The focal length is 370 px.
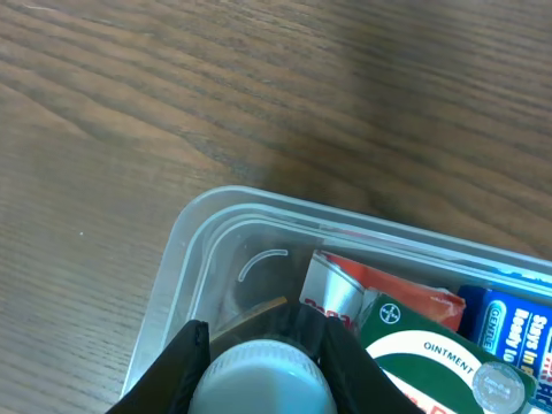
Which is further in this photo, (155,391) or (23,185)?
(23,185)

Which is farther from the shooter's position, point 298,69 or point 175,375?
point 298,69

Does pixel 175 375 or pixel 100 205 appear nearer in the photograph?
pixel 175 375

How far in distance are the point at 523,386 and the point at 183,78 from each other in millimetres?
223

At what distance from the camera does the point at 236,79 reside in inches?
8.66

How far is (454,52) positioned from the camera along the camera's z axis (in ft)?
0.74

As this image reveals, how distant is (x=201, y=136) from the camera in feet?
0.71

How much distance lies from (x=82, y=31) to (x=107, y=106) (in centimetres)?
5.1

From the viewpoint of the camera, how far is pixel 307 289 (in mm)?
175

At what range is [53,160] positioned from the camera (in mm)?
211

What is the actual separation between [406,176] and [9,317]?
0.24m

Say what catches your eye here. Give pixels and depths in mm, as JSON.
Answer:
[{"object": "red packet", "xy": [406, 297], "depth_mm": 174}, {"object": "green ointment box", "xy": [423, 351], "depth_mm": 149}, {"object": "white cap", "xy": [260, 382], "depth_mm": 72}, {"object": "blue box", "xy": [544, 334], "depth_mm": 175}]

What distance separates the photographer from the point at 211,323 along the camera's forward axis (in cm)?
20.5

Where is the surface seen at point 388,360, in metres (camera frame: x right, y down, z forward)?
(0.044, 0.061, 0.150)

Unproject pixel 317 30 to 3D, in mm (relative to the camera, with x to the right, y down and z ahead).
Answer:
(25, -106, 225)

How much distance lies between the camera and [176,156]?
21.4cm

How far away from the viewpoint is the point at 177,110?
0.22 meters

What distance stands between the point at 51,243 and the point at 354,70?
0.667 feet
